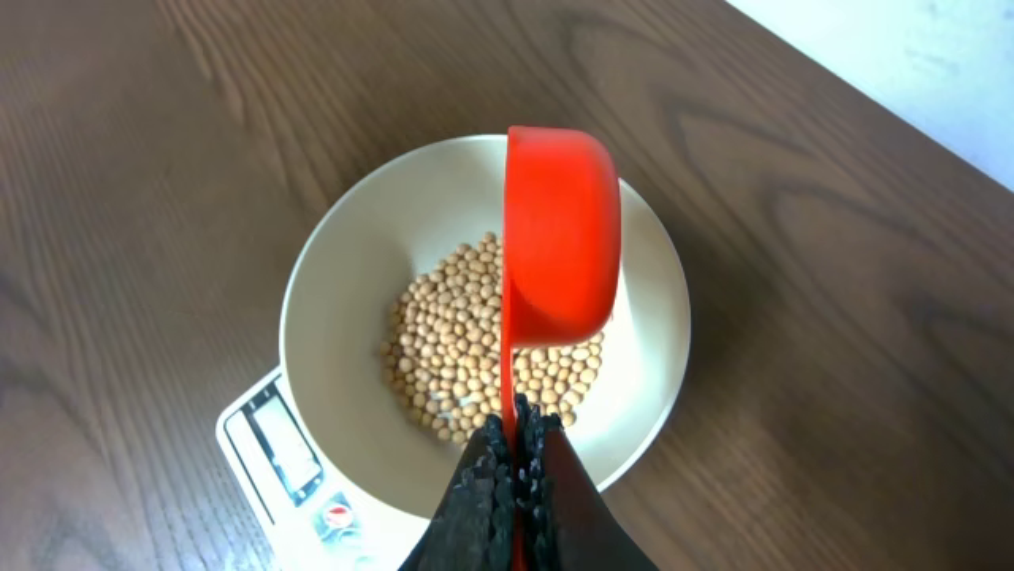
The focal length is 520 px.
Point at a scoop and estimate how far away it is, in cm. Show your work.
Pixel: (561, 187)
Edges: (503, 288), (615, 290)
Size in the image = sqrt((615 - 503)^2 + (290 - 288)^2) = 112 px
True size: about 2.4 cm
Distance from the camera = focal length * true size / size in the image = 520 * 2.4 / 112 = 11.1 cm
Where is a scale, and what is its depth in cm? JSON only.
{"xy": [333, 530], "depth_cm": 26.1}
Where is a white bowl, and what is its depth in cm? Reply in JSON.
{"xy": [423, 205], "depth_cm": 26.3}
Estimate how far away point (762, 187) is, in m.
0.33
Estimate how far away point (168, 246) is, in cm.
35.6
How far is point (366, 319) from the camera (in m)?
0.26
